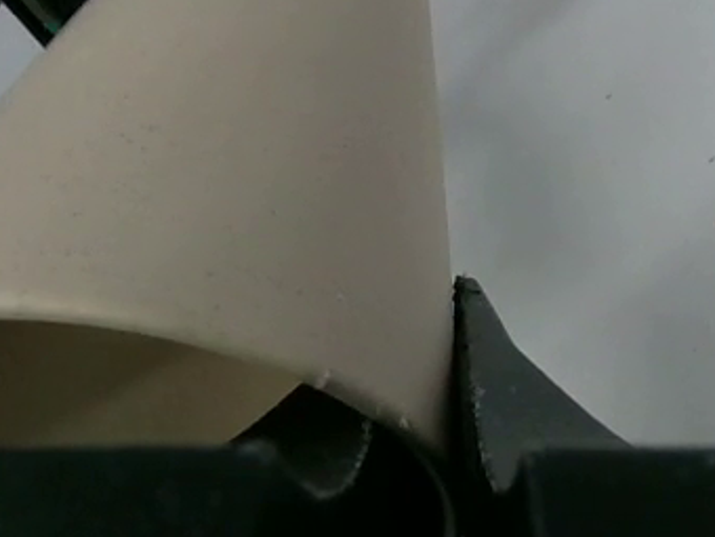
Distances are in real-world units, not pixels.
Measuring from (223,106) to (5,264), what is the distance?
0.034m

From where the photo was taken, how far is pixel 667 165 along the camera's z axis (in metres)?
0.309

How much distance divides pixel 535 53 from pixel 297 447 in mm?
304

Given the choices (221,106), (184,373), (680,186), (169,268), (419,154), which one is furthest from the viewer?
(680,186)

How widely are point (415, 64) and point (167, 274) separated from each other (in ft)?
0.240

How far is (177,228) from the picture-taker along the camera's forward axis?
88mm

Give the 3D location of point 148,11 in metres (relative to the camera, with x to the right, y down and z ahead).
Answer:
(-0.030, -0.038, 0.120)

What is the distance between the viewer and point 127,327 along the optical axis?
0.080m

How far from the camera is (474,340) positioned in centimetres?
11.2

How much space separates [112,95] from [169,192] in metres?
0.021

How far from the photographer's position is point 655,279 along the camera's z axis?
0.972ft

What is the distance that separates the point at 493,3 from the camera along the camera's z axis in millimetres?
370

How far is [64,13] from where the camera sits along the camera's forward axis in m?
0.192

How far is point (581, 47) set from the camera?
342 millimetres

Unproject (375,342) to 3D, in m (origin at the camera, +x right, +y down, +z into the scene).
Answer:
(0.002, 0.008, 0.092)

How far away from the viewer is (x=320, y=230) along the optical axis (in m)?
0.096

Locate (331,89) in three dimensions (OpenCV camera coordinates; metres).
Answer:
(-0.004, -0.025, 0.116)

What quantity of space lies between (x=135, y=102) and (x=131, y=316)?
0.035 meters

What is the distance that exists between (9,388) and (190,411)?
29 millimetres

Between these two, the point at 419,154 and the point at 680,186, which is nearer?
the point at 419,154

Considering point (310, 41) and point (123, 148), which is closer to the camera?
point (123, 148)

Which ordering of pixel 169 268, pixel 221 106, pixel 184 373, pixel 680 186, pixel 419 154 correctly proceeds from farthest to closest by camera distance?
pixel 680 186
pixel 184 373
pixel 419 154
pixel 221 106
pixel 169 268

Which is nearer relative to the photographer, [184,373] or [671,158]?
[184,373]
